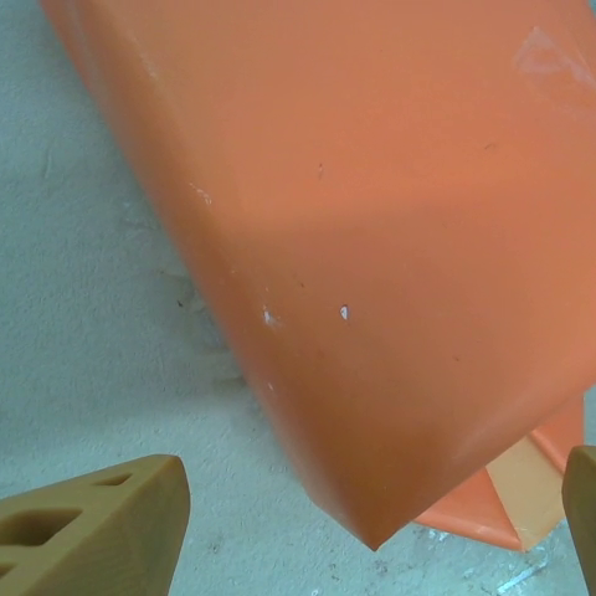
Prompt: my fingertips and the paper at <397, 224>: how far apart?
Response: 0.059 m.

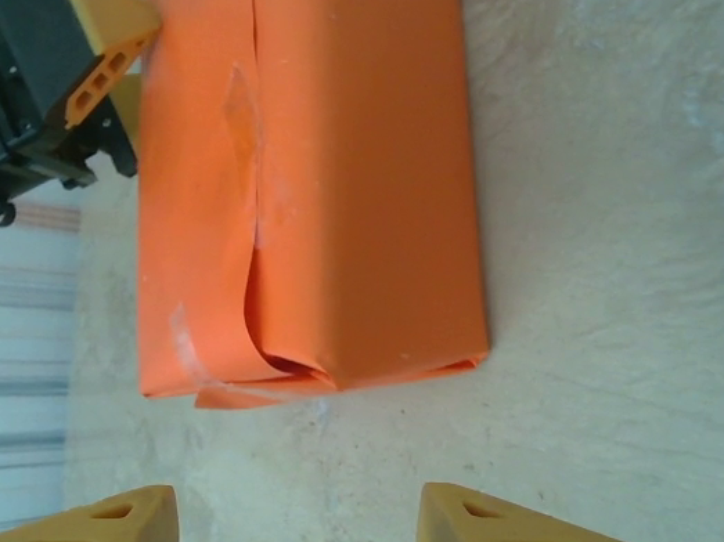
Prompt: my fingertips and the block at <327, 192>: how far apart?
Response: 0.085 m.

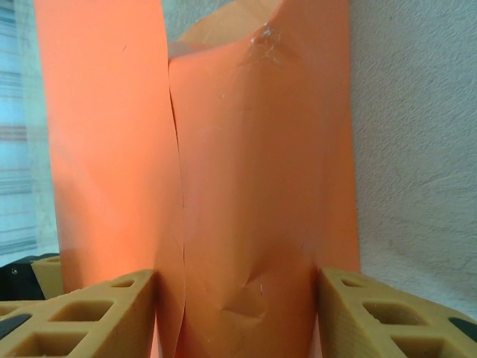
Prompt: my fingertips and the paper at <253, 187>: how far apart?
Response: 0.040 m.

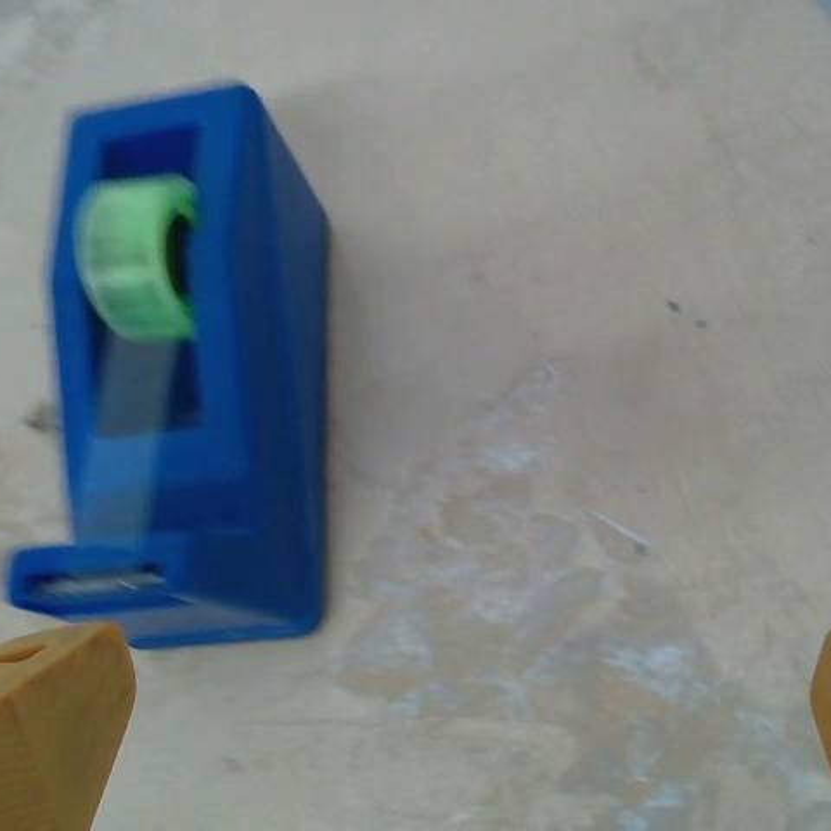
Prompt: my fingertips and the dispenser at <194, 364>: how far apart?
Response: 0.117 m.

